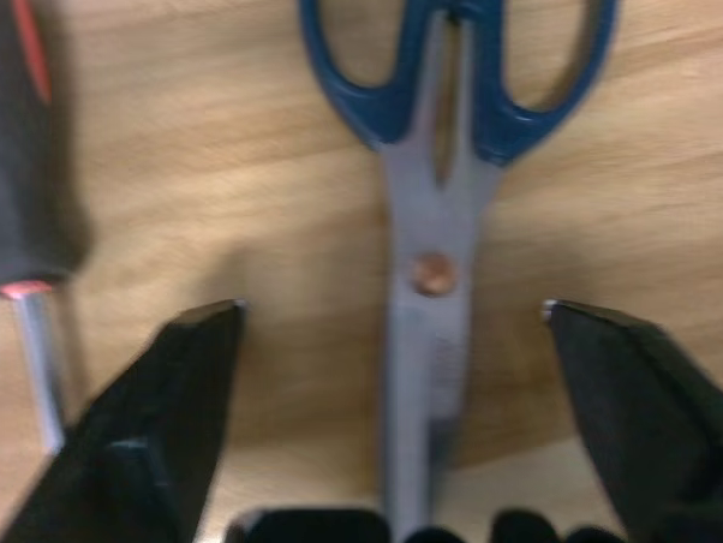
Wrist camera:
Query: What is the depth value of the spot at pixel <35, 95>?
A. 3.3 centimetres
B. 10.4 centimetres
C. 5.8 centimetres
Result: B.
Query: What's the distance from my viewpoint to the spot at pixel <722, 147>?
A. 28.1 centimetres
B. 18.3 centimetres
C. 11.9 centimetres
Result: C.
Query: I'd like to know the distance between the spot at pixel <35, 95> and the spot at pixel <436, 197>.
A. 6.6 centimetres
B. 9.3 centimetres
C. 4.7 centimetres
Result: B.
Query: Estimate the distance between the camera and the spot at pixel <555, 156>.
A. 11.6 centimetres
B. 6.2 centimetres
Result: A.
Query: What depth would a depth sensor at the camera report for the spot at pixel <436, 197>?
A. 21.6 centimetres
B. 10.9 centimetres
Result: B.
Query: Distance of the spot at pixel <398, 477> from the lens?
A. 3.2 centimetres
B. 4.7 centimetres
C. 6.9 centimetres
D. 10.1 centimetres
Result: D.
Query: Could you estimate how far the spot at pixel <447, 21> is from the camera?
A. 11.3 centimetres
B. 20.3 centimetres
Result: A.
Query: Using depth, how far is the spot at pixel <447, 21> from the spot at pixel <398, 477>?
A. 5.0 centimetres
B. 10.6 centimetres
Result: B.
